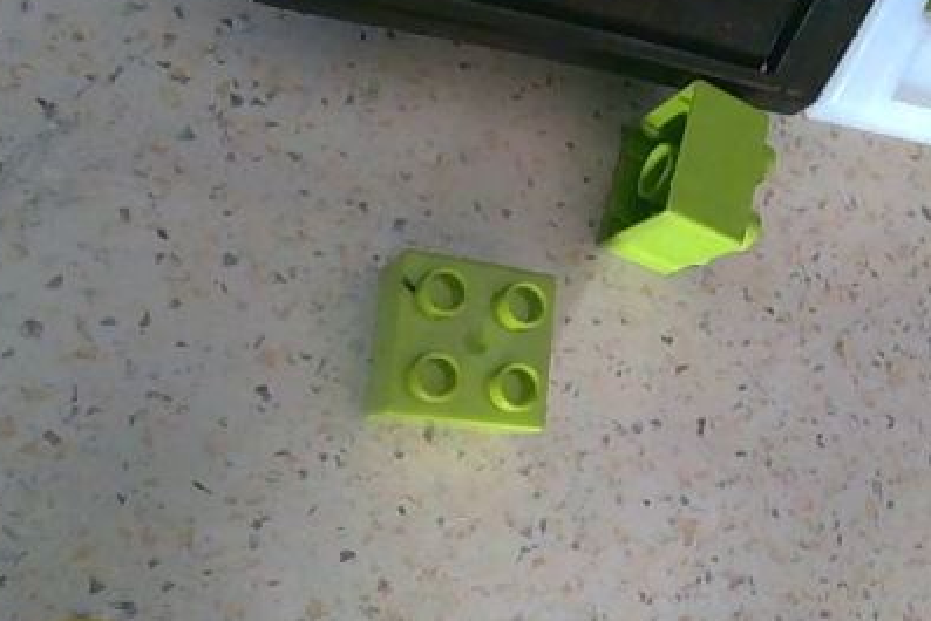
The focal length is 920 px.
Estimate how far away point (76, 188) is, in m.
0.166
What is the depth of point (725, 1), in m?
0.182
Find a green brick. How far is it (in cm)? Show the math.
Location: (463, 333)
Opposite edges: (454, 422), (471, 261)
Size in pixels = sqrt((471 - 454)**2 + (422 - 261)**2) = 162 px
True size ~ 3.1 cm
Distance from the camera = focal length * true size / size in pixels = 920 * 3.1 / 162 = 17.6 cm
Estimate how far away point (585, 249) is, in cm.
20.9
